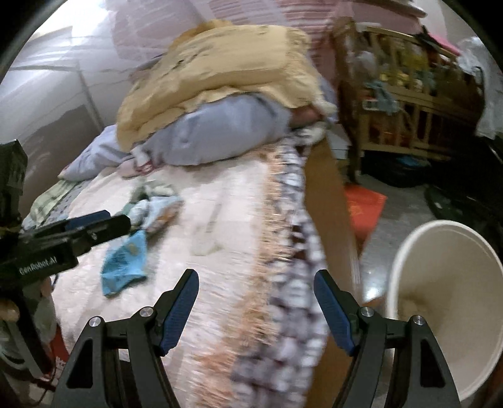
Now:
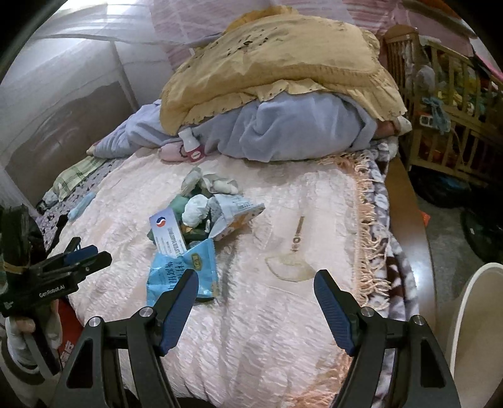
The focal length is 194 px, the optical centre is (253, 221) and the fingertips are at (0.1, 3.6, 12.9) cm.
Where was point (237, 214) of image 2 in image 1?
[162, 208]
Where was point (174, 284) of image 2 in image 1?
[119, 270]
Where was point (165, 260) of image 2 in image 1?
[113, 252]
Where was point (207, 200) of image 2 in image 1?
[147, 202]
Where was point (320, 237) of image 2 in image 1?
[231, 218]
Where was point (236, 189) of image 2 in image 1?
[171, 191]
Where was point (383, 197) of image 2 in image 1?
[295, 175]
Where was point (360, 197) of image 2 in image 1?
[270, 179]
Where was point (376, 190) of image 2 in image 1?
[288, 171]
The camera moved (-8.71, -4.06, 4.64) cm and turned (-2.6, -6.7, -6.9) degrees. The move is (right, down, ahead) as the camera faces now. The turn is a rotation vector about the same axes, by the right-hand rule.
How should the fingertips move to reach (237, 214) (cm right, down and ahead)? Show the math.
Match in image 1: (162, 208)
Lens distortion: too large to triangulate
Depth by eye ≈ 26.0 cm
Right of the camera ≈ -2.0 cm
Down from the camera ≈ -1.0 cm
From the fingertips = (right, down, depth) − fingertips = (-2.0, -1.0, 26.0) − (0.1, 3.6, 12.9) = (-2.1, -4.6, 13.1) cm
Between the fingers? no
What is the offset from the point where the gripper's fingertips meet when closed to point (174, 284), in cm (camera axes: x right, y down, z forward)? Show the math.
Match in image 1: (119, 270)
Lens distortion: large, but it has little effect on this depth
Corrected for the turn = (119, 270) rotated by (2.6, 6.7, 6.9) degrees = (147, 244)
Parallax in y = 244 − 284 = -40 px
Pixels from centre = 244 − 221 = 23 px
Depth = (focal length × move down − pixels from centre × move ahead) / parallax = (194 × (-4.06) − 23 × 4.64) / (-40) = (-787.64 − 106.72) / (-40) = -894.36 / (-40) = 22.4 cm
Right of the camera ≈ -10.0 cm
Down from the camera ≈ 8.0 cm
From the fingertips = (right, down, depth) − fingertips = (-10.0, 8.0, 22.4) − (0.1, 3.6, 12.9) = (-10.1, 4.4, 9.5) cm
Between the fingers? no
